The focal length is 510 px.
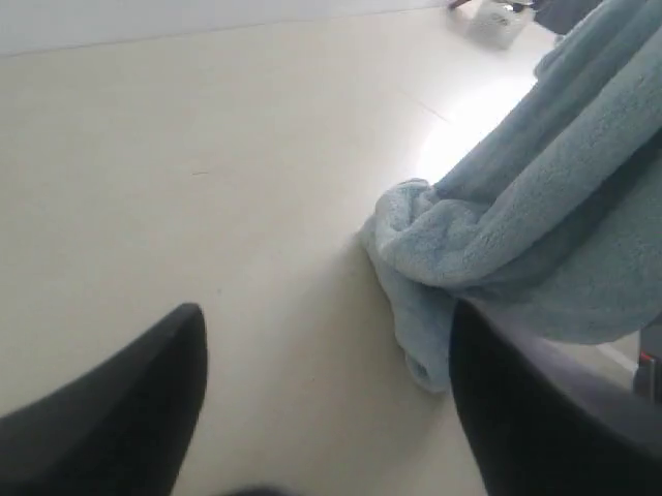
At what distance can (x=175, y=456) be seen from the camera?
0.320 ft

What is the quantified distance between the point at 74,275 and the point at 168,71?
33.6 cm

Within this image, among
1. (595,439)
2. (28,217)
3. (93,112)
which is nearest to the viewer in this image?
(595,439)

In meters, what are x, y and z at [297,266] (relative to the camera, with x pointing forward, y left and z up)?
(0.441, 0.027, -0.036)

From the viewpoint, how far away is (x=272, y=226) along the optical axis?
469mm

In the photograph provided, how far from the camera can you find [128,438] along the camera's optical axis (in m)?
0.07

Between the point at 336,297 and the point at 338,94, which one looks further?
the point at 338,94

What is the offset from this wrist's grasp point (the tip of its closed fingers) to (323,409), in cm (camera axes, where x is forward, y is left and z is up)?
(22.7, 0.5, -9.4)

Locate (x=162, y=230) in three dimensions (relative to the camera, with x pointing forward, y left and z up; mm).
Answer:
(420, 136, -5)

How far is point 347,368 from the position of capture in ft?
1.24

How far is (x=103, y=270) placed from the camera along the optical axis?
1.224ft

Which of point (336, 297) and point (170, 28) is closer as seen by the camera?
point (336, 297)

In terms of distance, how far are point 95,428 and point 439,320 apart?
354 millimetres

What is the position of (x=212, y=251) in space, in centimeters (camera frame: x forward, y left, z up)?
(42.2, 9.6, -2.2)

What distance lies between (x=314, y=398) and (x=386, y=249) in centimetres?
11.5

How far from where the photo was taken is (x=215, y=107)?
59.2 cm

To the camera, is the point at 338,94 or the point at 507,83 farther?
the point at 507,83

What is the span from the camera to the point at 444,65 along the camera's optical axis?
98.7cm

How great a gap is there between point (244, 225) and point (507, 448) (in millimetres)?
385

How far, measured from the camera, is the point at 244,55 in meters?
0.72

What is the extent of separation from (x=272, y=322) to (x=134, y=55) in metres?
0.41

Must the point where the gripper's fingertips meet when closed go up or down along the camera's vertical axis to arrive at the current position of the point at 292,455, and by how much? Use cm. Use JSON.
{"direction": "down", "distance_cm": 11.1}

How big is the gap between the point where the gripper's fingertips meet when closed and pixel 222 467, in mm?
218

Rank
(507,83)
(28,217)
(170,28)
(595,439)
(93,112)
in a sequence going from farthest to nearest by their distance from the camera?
1. (507,83)
2. (170,28)
3. (93,112)
4. (28,217)
5. (595,439)

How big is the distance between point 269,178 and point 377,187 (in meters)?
0.13

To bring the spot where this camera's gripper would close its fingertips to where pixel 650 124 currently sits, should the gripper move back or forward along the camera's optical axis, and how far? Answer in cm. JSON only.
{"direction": "forward", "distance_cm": 12.2}

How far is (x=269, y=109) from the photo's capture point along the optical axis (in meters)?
0.63
